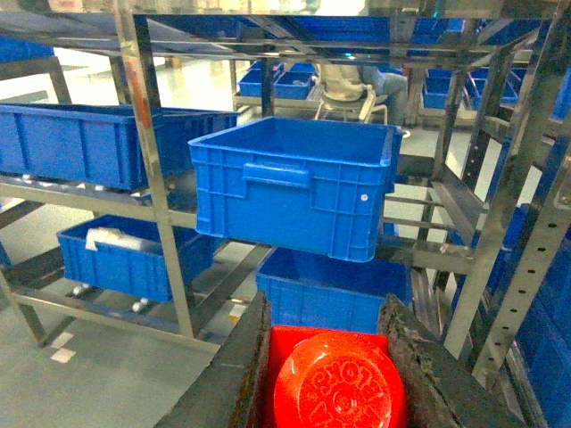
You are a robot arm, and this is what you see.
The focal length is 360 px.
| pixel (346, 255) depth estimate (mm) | 585 |
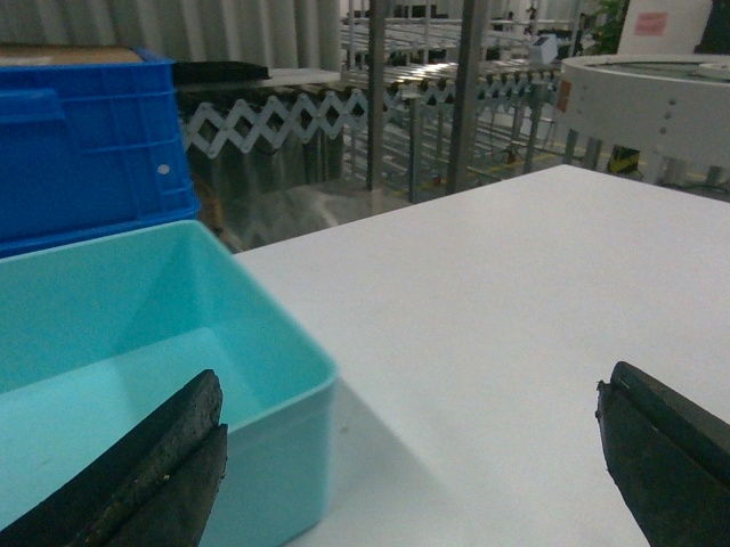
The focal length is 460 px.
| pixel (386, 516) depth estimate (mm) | 272 |
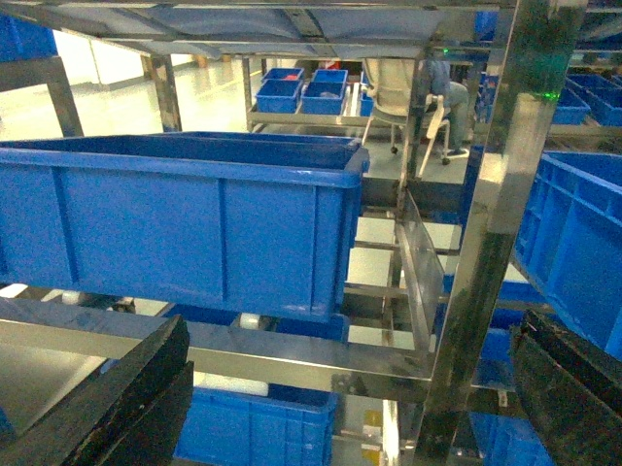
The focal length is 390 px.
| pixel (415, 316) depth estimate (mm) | 570 |
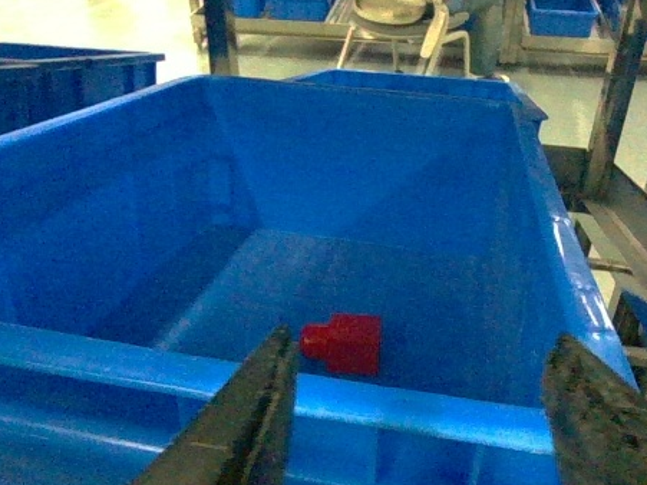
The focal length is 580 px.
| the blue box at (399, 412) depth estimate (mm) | 148 |
